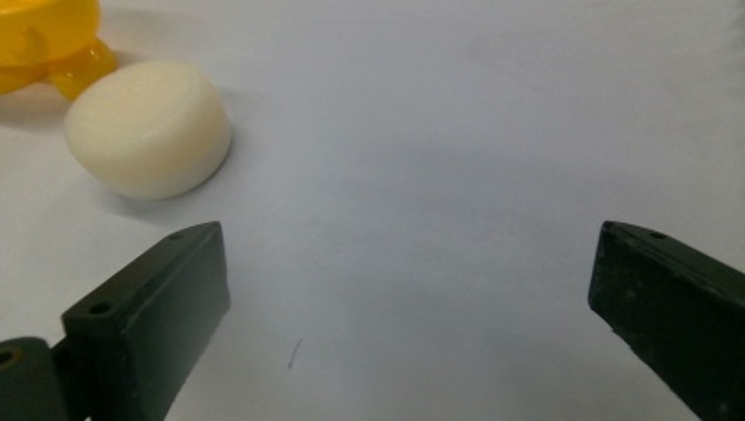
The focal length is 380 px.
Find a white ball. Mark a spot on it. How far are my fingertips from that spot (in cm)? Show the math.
Where the fingertips would meet: pixel (402, 232), depth ~ 11.2 cm
White ball: pixel (146, 121), depth ~ 15.5 cm
Forward = object depth - fingertip depth = 15.5 - 11.2 = 4.3 cm
Right of the fingertips ~ -10.1 cm
Down from the fingertips ~ -4.3 cm
Distance = sqrt(forward**2 + right**2 + down**2) = sqrt(4.3**2 + (-10.1)**2 + (-4.3)**2) = 11.8 cm
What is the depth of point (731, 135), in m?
0.17
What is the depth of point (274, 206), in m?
0.17
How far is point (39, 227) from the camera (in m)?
0.18
